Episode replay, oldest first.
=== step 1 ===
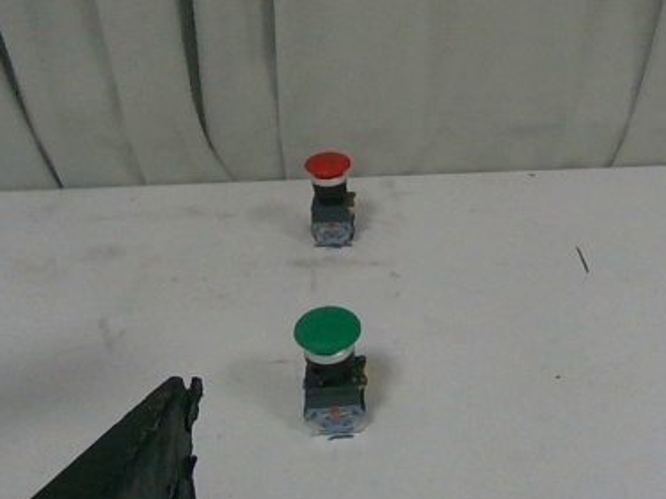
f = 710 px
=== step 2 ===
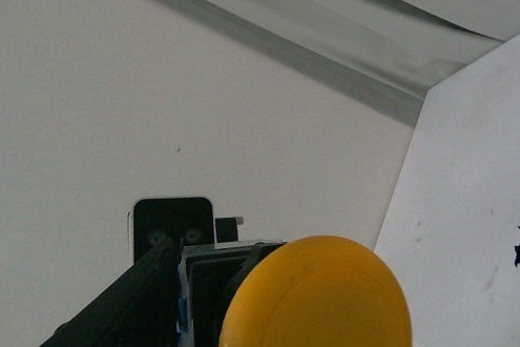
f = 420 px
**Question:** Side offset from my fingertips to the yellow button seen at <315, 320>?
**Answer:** left 0.5 cm

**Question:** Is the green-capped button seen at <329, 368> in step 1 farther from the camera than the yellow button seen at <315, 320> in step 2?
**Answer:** yes

